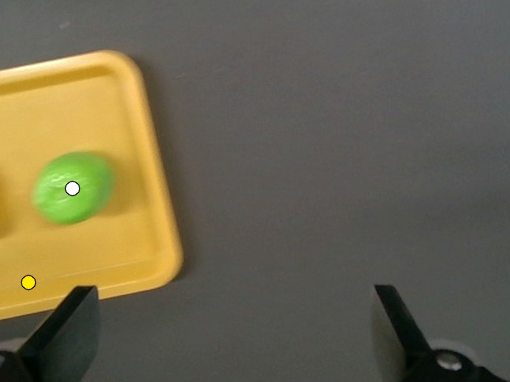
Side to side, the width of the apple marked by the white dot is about 7.6 cm.
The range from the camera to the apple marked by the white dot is 45.9 cm.
